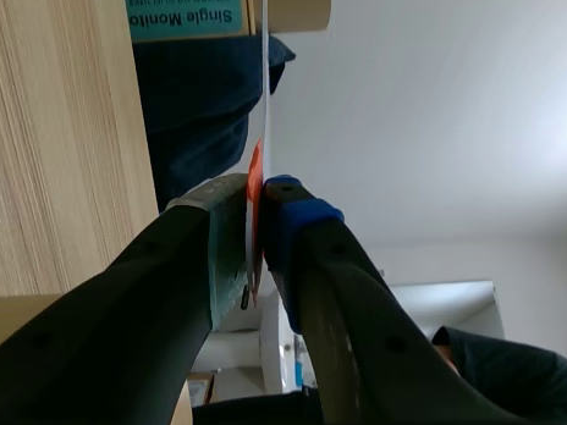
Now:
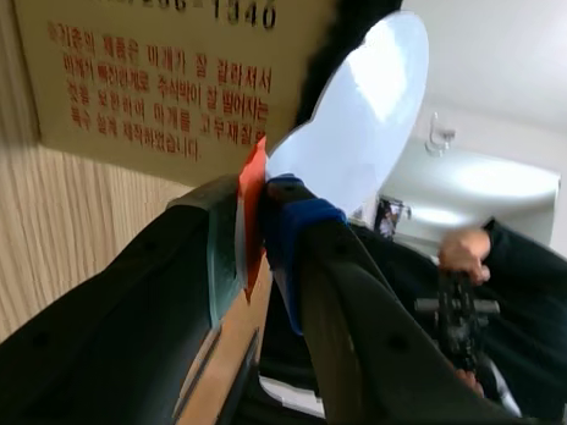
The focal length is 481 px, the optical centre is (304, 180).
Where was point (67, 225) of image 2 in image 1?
out of view
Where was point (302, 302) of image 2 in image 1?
on the gripper
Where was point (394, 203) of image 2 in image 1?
hidden
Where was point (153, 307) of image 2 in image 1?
on the gripper
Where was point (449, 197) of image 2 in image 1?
hidden
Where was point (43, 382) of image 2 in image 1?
on the gripper
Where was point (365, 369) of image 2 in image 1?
on the gripper
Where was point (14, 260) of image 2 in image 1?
out of view
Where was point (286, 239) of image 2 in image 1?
on the gripper
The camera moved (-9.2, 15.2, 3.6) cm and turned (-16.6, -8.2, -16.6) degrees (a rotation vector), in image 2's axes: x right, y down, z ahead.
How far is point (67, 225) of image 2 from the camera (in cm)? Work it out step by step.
In image 1: out of view, so can't triangulate
Estimated depth ≈ 21.4 cm
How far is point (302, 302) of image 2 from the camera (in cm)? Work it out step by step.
In image 1: it moves with the camera, so can't triangulate
Estimated depth ≈ 9.9 cm
